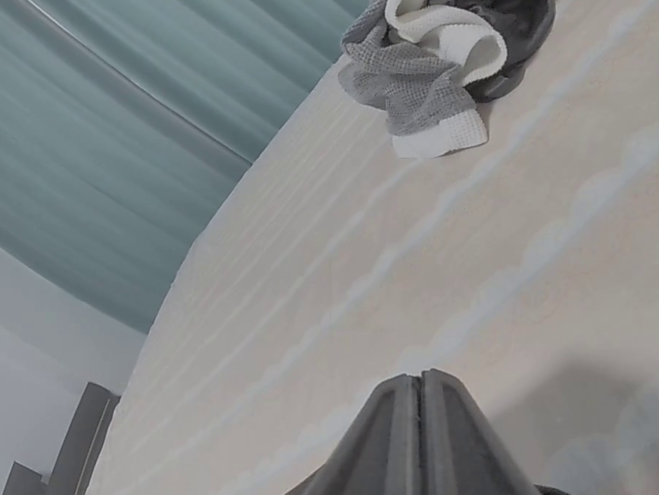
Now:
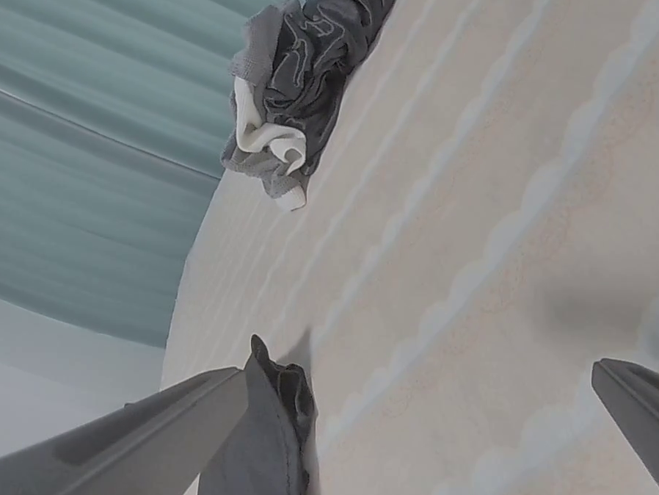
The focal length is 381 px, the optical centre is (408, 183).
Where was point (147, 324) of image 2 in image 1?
[133, 304]
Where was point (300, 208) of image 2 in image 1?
[473, 149]
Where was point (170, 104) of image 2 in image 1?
[218, 69]
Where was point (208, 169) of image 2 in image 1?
[243, 151]
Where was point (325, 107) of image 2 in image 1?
[529, 6]
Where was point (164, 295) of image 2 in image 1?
[159, 277]
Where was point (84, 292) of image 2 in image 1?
[75, 253]
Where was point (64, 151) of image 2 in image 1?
[91, 94]
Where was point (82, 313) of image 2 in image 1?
[68, 275]
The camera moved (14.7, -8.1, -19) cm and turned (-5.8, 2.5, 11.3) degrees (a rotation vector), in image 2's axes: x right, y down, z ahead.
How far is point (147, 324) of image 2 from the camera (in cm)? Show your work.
Same point in image 1: (133, 304)
Lens distortion: too large to triangulate
Depth ≈ 221.3 cm
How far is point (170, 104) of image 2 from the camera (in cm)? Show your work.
Same point in image 1: (218, 69)
Lens distortion: too large to triangulate
Depth ≈ 154.3 cm
